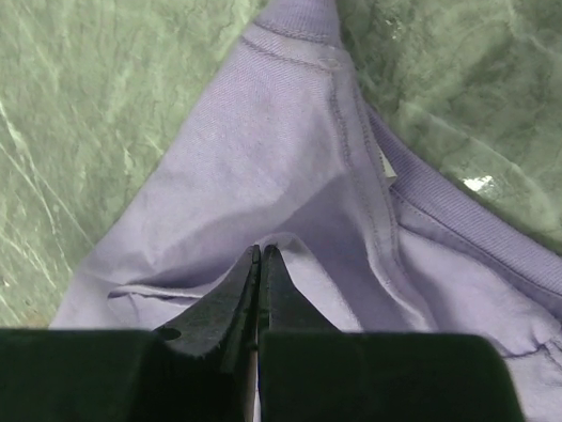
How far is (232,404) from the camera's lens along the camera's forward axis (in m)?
0.06

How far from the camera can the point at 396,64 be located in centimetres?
13.6

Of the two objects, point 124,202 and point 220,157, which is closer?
point 220,157

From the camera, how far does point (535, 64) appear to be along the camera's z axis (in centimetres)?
11.8

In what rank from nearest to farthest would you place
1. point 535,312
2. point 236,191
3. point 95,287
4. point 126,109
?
point 535,312, point 236,191, point 126,109, point 95,287

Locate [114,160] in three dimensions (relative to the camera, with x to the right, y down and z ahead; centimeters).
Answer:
(-9.4, -2.8, 23.5)

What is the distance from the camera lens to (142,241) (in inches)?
9.13

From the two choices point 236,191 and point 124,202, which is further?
point 124,202

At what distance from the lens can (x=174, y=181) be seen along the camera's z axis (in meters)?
0.19

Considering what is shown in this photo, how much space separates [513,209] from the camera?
0.14 meters

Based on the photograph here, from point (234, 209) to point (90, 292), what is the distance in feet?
0.66

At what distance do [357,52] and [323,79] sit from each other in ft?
0.07

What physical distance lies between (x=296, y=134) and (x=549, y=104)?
0.08 meters

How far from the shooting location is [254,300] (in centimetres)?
10.0

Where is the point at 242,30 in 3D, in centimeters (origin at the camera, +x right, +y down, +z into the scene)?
(-1.5, -6.8, 15.6)

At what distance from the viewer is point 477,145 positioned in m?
0.14

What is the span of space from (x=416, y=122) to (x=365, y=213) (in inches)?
1.45

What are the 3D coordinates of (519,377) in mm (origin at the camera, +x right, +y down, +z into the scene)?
(89, 62, 157)

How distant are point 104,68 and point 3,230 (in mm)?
243

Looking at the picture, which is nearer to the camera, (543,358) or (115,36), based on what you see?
(543,358)

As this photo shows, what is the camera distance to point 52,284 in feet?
1.23

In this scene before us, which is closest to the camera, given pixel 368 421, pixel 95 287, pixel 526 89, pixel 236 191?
pixel 368 421

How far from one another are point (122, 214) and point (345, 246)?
155mm
